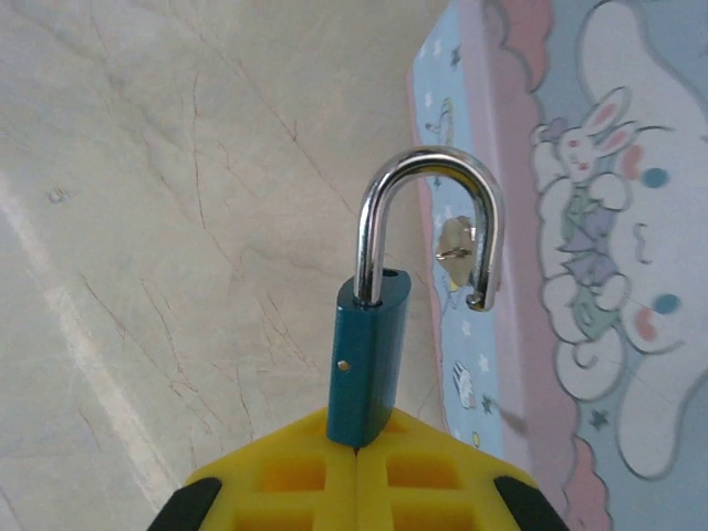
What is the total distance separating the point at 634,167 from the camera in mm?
116

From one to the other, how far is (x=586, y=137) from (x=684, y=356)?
0.217 ft

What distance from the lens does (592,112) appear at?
0.374ft

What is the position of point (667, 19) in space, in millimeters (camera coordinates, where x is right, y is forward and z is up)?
(86, 116, 67)

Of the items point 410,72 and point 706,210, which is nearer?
point 706,210

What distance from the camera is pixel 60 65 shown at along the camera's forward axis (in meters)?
0.16

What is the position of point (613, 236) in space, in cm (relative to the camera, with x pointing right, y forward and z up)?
(7.1, 11.6, 0.8)

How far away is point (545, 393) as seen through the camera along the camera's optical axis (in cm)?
11.3

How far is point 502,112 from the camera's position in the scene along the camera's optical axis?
0.363 feet

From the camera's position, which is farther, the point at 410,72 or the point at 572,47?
the point at 410,72

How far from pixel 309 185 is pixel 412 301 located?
0.07 meters

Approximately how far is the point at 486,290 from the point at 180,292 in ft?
0.44

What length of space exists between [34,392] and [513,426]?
0.17 meters

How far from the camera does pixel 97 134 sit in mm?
166

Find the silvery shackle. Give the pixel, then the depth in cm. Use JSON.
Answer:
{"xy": [425, 166], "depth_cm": 6.3}

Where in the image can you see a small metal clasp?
(454, 248)

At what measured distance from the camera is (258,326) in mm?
176

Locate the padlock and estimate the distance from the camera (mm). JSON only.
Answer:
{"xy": [371, 354], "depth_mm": 66}

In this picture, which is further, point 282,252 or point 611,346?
point 282,252

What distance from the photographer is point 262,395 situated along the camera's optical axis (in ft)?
0.58
